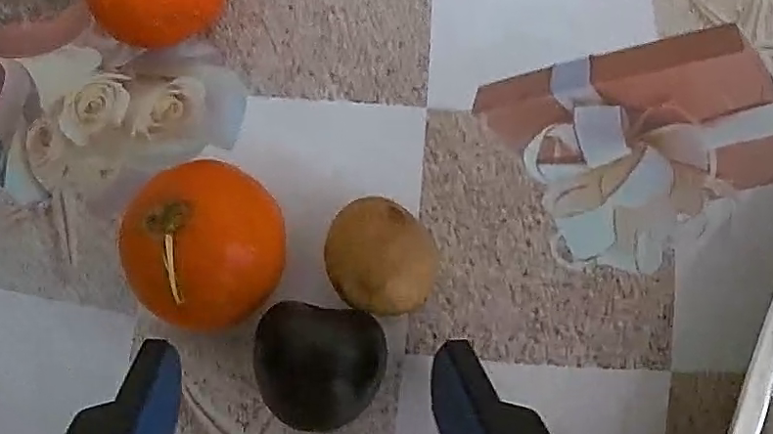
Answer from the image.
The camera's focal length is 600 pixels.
Judging by the image, how wide do you think the small brown fruit at (x=382, y=259) is? Tell me briefly.
2.5 cm
Quick check: width of the dark fruit at (x=316, y=360)? Tell me briefly.
2.7 cm or so.
